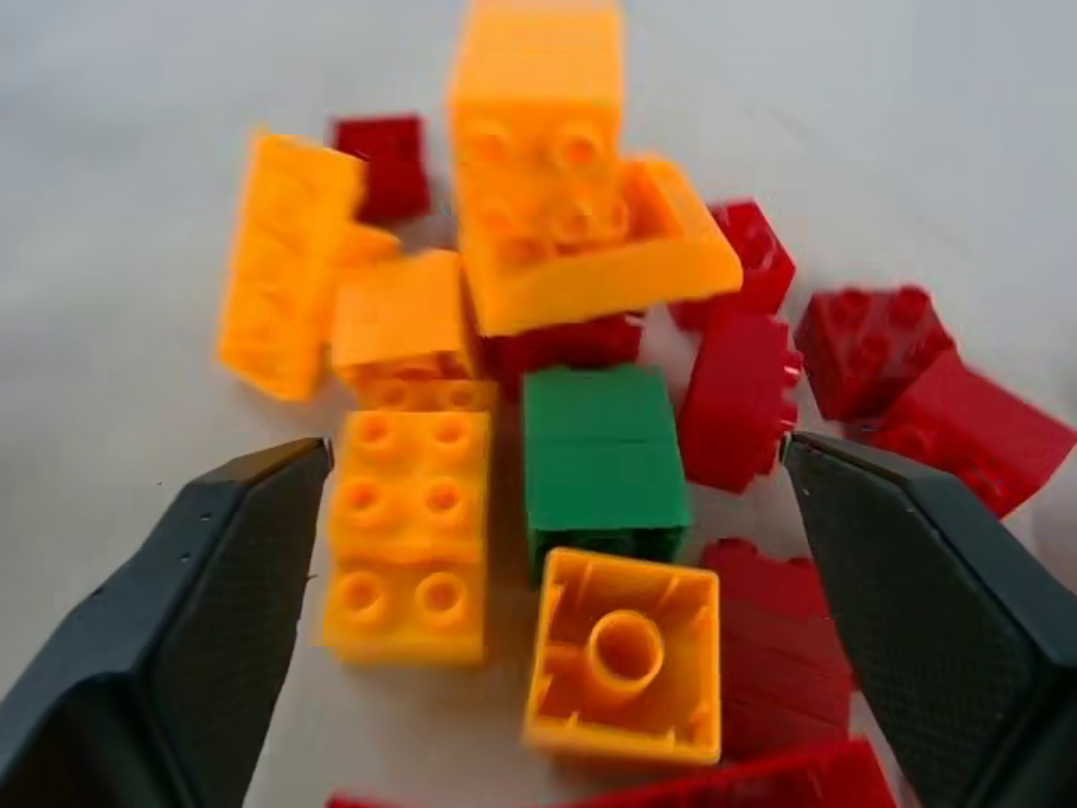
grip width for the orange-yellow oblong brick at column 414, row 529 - 29 millimeters
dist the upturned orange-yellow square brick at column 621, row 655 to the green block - 38 millimeters
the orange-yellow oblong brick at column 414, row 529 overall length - 47 millimeters
